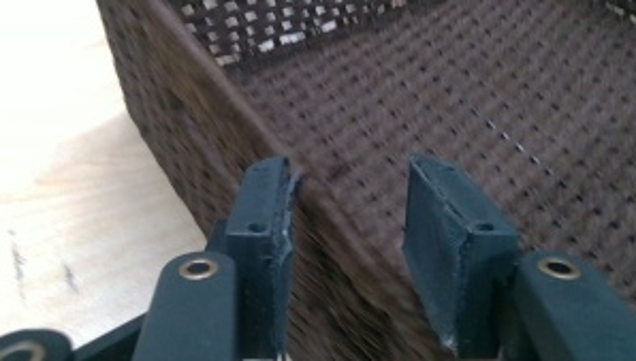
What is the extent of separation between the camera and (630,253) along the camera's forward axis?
0.25 m

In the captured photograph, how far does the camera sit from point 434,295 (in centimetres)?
8.7

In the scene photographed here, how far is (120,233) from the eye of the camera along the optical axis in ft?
0.77

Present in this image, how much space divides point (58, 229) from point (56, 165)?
4.3 centimetres

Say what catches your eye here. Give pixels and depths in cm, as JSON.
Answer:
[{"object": "basket", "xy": [513, 73], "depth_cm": 32.0}]

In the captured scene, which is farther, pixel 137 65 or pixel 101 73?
pixel 101 73

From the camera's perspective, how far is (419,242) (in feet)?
0.31

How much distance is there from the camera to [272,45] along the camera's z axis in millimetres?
302

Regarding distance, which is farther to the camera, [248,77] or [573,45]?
[573,45]

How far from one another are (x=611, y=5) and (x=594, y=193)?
7.95 inches

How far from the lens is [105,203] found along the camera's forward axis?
24.3 centimetres

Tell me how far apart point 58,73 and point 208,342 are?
30.0 cm

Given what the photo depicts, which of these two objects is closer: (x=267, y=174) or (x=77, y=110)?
(x=267, y=174)

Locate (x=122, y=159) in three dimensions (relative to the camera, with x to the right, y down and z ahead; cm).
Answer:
(-11.2, -1.2, 26.1)

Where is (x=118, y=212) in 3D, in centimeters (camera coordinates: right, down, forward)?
(-10.5, 1.7, 24.1)

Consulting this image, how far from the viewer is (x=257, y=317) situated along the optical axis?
7.7cm

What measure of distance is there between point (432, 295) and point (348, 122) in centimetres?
19.8

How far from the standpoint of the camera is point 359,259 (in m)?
0.10
